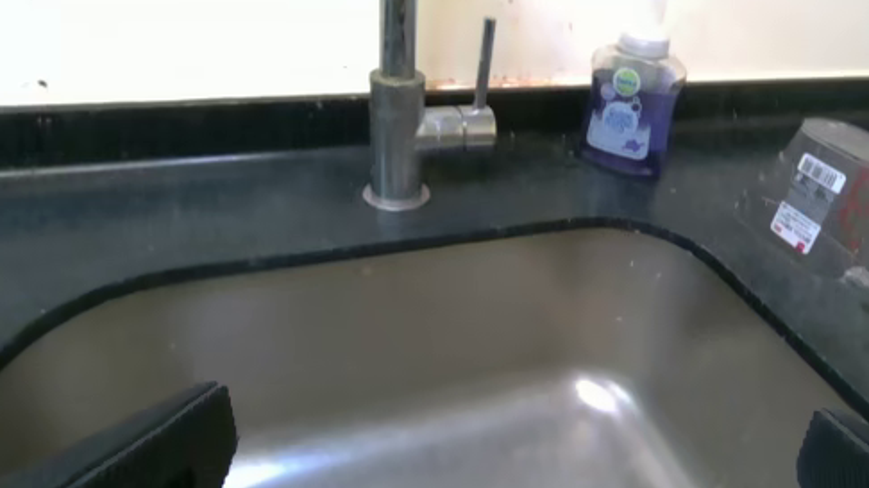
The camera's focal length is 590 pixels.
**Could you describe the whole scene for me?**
The view looks down into a shiny sink with rounded corners, set in a dark countertop. A silver tap with a side lever stands behind it, with a bottle of purple liquid to its right and a clear container with stickers at the right edge. Dark gripper fingers poke in at the bottom corners.

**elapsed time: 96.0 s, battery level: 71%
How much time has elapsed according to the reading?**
The elapsed time is 96.0 s.

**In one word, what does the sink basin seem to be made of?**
Metal

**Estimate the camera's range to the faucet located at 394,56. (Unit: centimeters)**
40.4cm.

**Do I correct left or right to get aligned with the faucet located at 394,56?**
Left.

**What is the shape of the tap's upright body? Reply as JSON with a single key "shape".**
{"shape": "cylindrical"}

